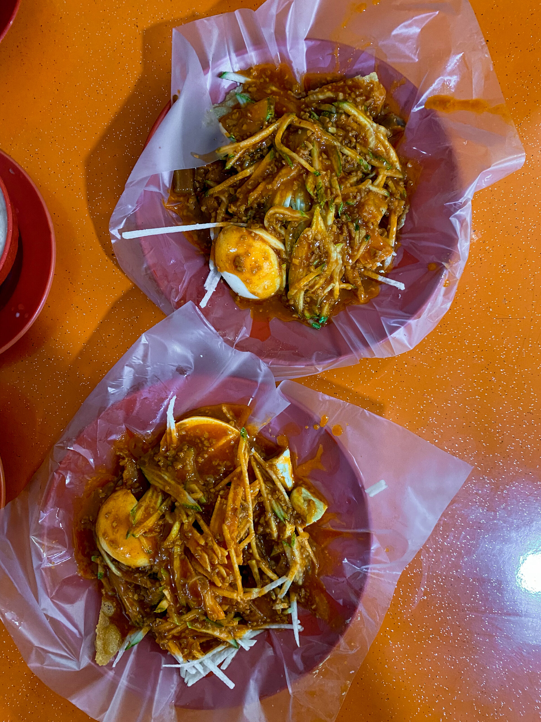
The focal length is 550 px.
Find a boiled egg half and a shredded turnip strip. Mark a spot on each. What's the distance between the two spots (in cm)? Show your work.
Boiled egg half: at (119, 530), depth ≈ 36.1 cm
Shredded turnip strip: at (174, 229), depth ≈ 38.8 cm
Offset in the image plane ≈ 20.5 cm
Depth offset = 38.8 - 36.1 = 2.7 cm
Straight-line distance = √(offset in the image plane² + depth offset²) = √(20.5² + 2.7²) = 20.7 cm
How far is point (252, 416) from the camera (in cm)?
40.3
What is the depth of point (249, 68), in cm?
39.6
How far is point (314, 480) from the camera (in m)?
0.399
